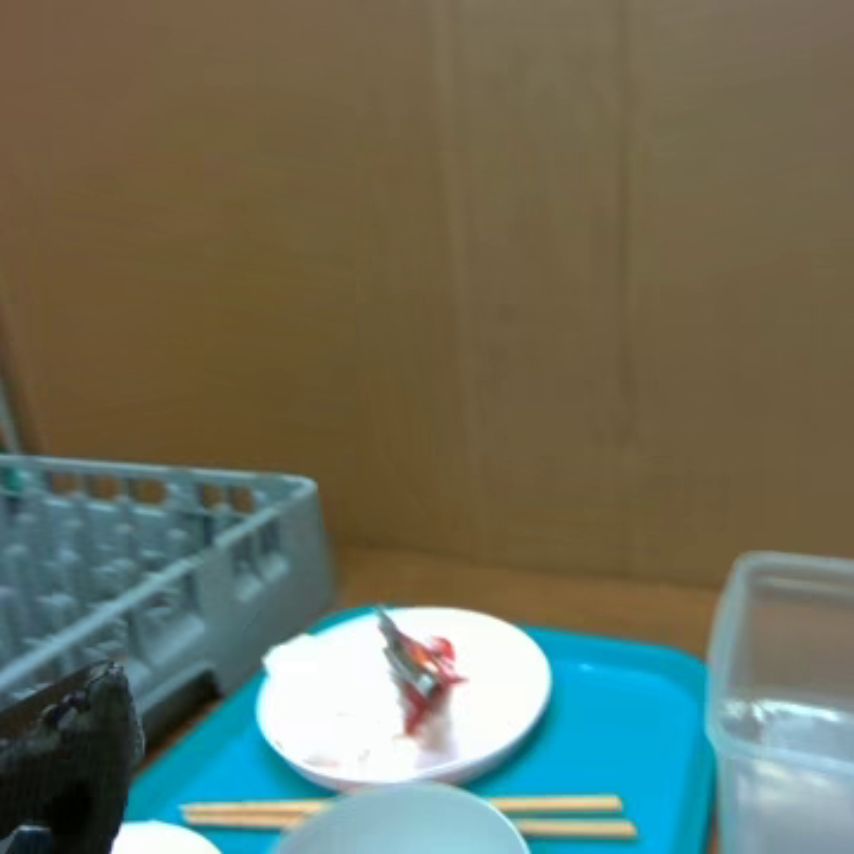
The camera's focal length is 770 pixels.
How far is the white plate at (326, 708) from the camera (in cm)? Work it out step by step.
Physical span ≈ 18.5 cm
Edge pixels: (256, 705), (550, 687)
Span in the image = √((550 − 256)² + (705 − 687)²) = 295 px
Distance = focal length × physical span / span in the image = 770 × 18.5 / 295 = 48.3 cm
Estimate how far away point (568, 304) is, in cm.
62.2
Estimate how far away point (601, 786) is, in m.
0.43
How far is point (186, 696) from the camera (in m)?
0.51
